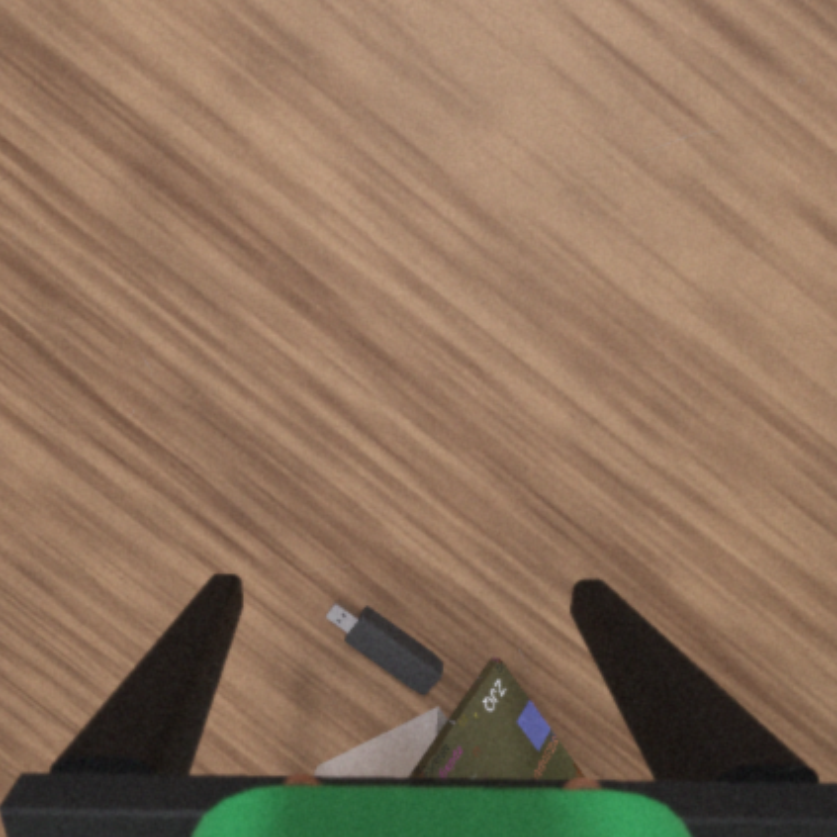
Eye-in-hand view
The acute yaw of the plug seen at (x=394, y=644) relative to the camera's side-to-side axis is 36°.
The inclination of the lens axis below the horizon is 79°.
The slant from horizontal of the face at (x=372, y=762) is 90°.
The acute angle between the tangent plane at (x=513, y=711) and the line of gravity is 38°.
